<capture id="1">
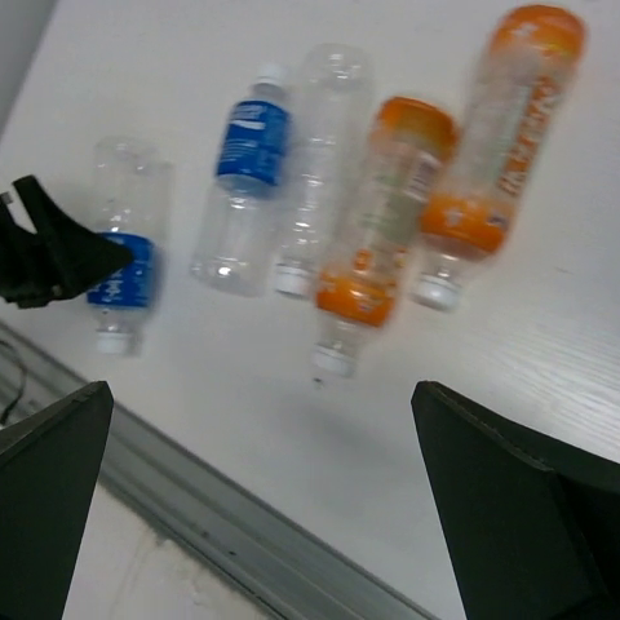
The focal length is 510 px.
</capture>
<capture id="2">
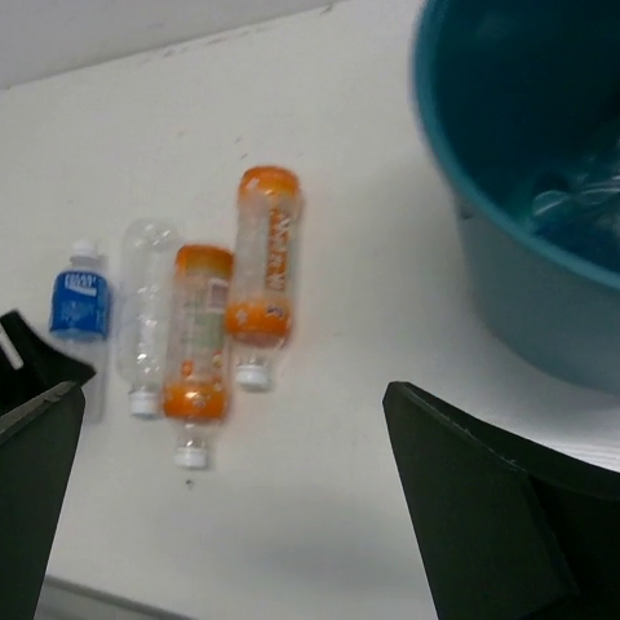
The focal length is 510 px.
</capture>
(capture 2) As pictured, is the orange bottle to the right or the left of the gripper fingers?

left

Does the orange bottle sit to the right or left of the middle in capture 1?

right

